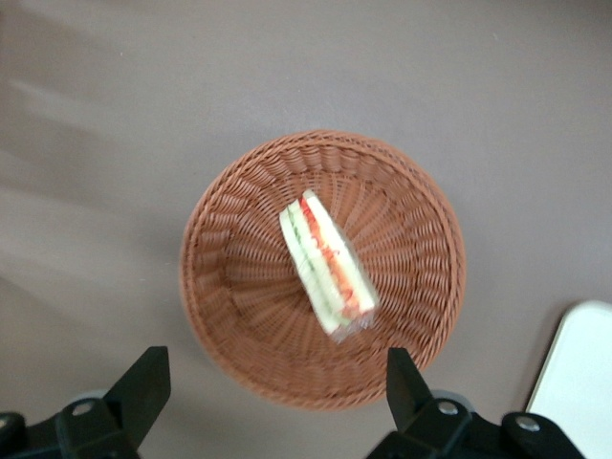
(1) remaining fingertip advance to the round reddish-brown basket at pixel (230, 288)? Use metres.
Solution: Estimated 0.256 metres.
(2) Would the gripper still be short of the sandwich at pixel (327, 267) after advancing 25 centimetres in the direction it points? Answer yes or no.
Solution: No
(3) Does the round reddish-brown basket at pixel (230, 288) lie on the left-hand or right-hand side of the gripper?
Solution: For the round reddish-brown basket at pixel (230, 288), it's left.
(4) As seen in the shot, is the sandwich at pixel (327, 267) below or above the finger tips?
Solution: The sandwich at pixel (327, 267) appears above the finger tips in the shot.
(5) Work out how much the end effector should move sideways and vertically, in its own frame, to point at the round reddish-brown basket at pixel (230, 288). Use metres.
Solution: In the gripper's own frame, pointing the fingers straight at the round reddish-brown basket at pixel (230, 288) calls for a shift of 0.075 metres to the left and 0.052 metres down.
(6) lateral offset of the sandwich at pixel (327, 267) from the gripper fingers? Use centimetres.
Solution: 3.0 centimetres to the right, roughly.
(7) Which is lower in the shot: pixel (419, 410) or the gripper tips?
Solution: In the shot, pixel (419, 410) appears lower than the gripper tips.
